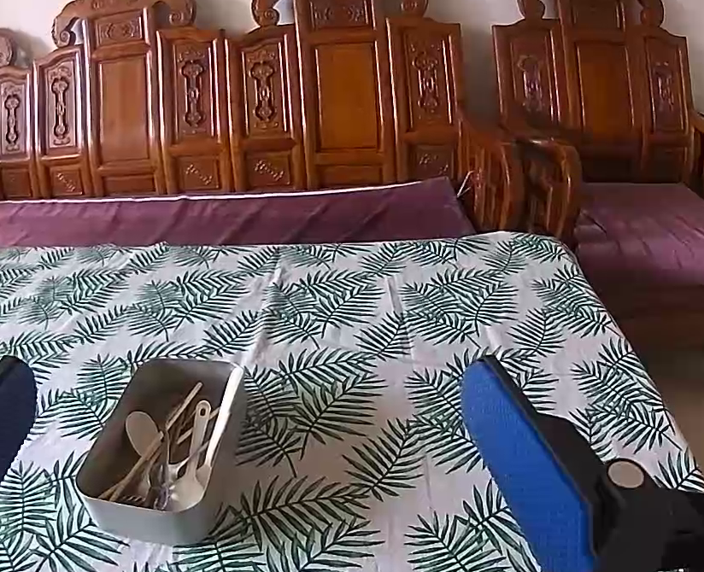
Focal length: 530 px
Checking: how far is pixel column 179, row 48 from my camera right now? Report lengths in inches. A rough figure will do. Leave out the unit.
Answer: 56
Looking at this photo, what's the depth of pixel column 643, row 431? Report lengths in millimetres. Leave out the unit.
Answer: 506
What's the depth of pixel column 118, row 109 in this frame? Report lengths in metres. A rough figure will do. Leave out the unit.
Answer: 1.48
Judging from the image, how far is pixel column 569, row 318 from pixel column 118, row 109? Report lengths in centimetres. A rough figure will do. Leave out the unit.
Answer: 143
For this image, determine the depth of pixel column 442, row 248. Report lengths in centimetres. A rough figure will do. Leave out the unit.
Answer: 89
